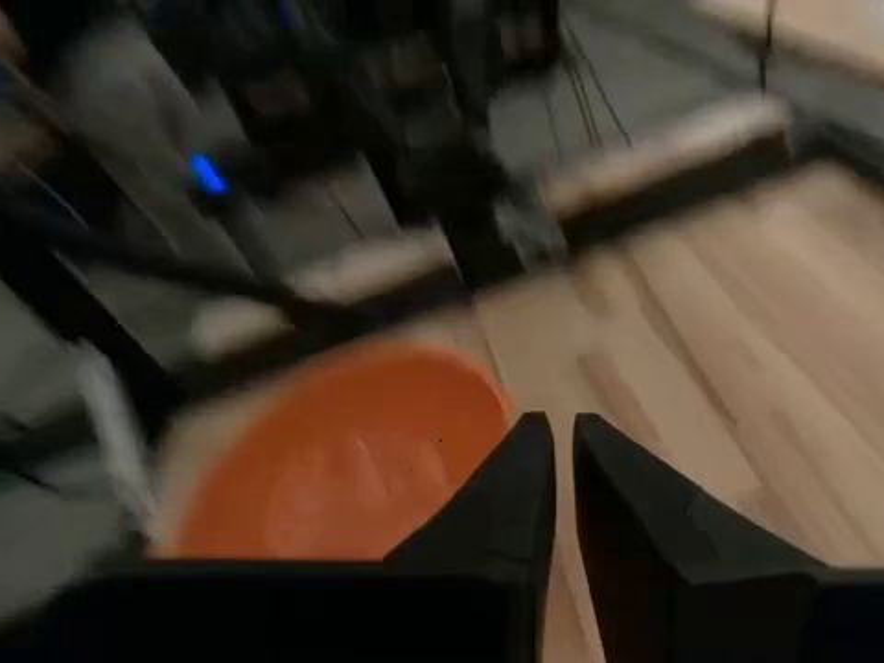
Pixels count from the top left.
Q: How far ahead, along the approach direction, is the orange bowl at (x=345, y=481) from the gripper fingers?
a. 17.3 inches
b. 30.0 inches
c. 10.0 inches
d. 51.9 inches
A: c
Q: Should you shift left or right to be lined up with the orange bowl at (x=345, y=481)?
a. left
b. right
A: a
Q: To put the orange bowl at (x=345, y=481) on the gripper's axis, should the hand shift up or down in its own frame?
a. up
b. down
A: b
